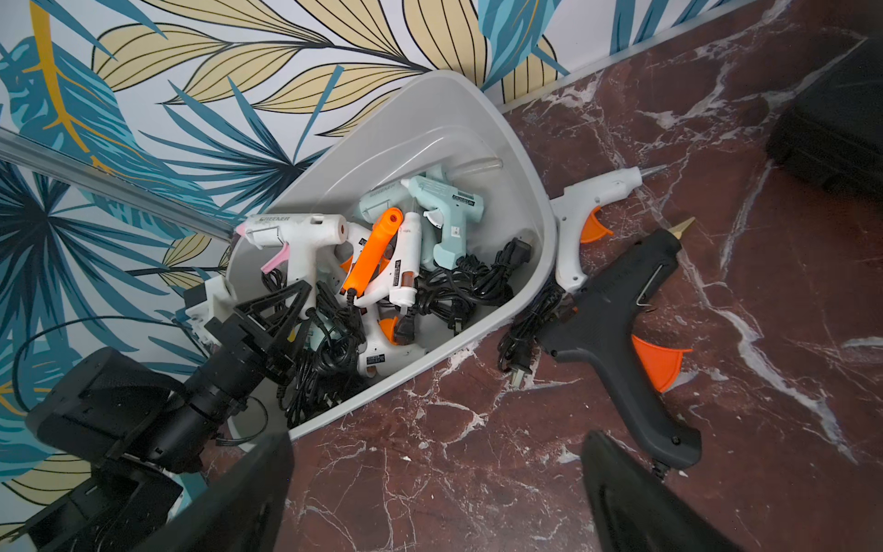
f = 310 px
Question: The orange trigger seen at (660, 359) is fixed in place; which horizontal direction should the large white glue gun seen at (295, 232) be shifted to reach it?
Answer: Right.

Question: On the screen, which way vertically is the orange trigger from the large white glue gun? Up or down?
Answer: Down.

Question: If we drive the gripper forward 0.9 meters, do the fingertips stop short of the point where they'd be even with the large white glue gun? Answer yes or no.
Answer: No.

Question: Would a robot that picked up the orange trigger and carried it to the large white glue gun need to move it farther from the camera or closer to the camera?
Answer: Farther.

